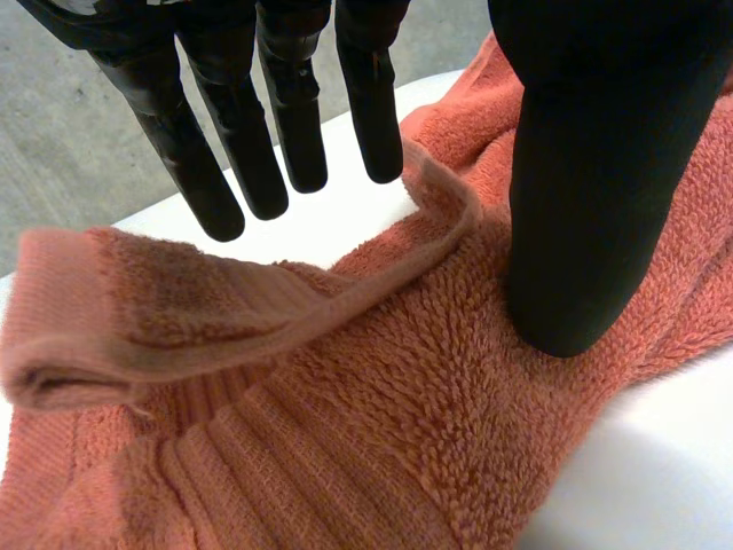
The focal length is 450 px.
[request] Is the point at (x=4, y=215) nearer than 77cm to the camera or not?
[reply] Yes
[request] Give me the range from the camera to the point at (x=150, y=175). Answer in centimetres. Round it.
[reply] About 60cm
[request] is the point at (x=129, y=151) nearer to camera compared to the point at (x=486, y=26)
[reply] Yes
